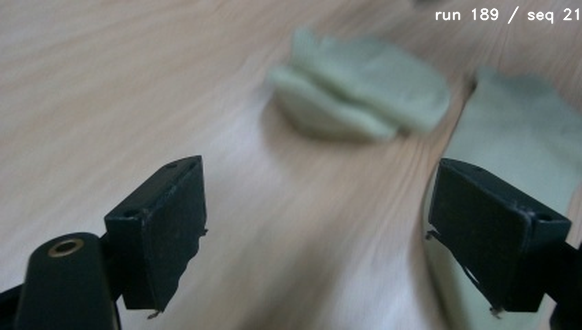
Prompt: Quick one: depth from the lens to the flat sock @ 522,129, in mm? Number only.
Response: 187

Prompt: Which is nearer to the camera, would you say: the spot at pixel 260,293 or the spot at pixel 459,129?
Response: spot at pixel 260,293

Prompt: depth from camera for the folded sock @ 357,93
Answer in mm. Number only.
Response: 176

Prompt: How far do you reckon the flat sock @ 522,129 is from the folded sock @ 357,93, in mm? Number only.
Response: 109

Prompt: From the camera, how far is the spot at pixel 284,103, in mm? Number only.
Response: 172

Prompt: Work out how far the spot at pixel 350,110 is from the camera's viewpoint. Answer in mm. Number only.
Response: 172

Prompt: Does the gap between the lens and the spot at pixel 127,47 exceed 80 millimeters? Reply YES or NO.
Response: YES

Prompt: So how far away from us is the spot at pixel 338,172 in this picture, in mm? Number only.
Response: 157

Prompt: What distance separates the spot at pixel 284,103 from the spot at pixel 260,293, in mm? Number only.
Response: 102

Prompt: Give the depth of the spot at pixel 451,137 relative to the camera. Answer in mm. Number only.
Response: 182

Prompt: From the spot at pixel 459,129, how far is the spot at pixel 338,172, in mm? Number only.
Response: 88

